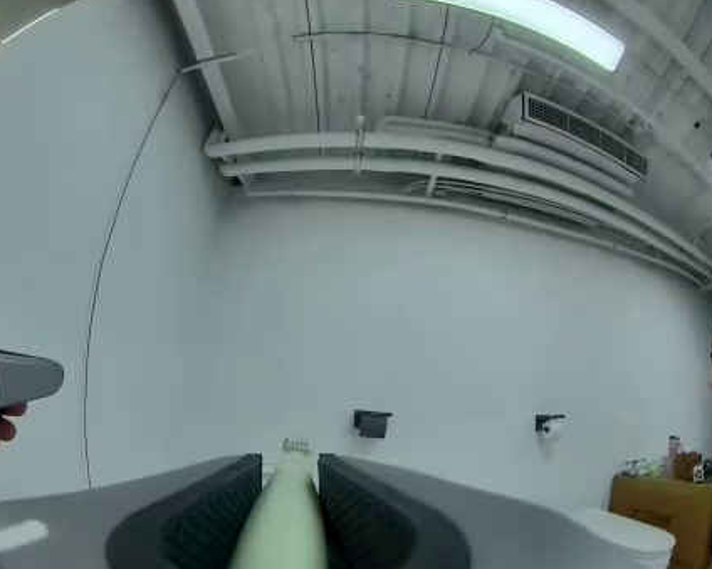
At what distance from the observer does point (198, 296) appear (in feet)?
4.621

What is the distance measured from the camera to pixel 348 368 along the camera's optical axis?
1.343 m

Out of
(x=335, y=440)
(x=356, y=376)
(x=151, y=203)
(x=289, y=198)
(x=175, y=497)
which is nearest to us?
(x=175, y=497)

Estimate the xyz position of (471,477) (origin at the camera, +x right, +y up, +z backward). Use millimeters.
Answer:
(693, -1003, -1145)

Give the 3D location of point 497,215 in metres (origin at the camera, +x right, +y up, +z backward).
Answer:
(1.083, 0.536, -1.920)

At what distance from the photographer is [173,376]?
3.563ft

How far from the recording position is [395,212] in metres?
1.885

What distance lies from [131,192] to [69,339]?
2.190 feet

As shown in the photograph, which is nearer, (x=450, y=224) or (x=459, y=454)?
(x=459, y=454)

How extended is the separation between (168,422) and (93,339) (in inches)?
27.44

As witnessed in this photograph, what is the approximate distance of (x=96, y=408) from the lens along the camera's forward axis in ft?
1.806

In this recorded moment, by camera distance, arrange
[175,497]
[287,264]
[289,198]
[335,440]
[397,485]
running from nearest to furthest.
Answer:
[175,497] → [397,485] → [335,440] → [287,264] → [289,198]

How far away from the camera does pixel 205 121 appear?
138.2 centimetres

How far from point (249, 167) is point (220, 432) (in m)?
1.660

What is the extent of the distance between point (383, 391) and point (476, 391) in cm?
54.9

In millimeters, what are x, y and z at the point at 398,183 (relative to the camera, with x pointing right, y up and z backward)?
(352, 793, -2039)

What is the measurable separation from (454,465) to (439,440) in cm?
16.9

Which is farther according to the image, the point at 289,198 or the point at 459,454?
the point at 289,198

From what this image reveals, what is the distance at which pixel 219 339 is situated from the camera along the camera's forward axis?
4.325ft

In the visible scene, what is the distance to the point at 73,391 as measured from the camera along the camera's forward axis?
46.1cm

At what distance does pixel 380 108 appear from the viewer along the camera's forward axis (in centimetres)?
163.1

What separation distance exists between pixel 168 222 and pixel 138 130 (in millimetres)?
479

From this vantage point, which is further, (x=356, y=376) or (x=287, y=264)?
(x=287, y=264)
